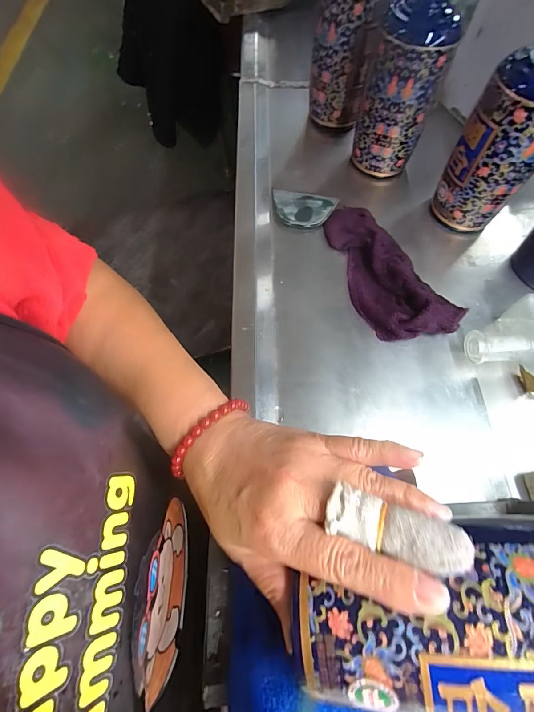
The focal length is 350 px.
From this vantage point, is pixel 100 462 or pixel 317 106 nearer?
pixel 100 462

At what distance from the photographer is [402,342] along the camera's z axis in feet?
1.18

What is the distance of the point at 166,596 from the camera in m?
0.27

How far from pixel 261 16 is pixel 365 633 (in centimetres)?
85.8

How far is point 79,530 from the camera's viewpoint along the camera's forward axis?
18.8 centimetres

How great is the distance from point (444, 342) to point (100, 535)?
337 millimetres

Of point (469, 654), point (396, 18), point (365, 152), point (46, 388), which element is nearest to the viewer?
point (469, 654)

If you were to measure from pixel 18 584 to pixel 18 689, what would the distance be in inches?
1.49

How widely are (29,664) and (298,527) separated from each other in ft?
0.41

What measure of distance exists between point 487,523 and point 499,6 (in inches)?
22.74

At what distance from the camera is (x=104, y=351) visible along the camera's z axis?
266mm

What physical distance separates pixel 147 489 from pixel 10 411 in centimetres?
9.8

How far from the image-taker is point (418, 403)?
0.33 m

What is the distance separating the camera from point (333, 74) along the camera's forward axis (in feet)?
1.38

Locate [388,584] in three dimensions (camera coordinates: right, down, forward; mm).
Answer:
(56, 102, 168)

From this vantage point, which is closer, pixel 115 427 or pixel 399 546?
pixel 399 546

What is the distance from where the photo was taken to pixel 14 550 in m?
0.16

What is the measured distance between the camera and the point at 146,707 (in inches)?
9.56

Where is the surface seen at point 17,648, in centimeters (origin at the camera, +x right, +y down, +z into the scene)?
(-10.2, 11.8, 16.0)

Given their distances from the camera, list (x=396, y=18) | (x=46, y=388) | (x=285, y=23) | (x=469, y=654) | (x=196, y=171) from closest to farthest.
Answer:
(x=469, y=654) → (x=46, y=388) → (x=396, y=18) → (x=285, y=23) → (x=196, y=171)

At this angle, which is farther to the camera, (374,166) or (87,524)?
(374,166)

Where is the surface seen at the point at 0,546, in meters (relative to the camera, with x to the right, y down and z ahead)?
(-0.110, 0.078, 0.158)

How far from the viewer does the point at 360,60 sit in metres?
0.40
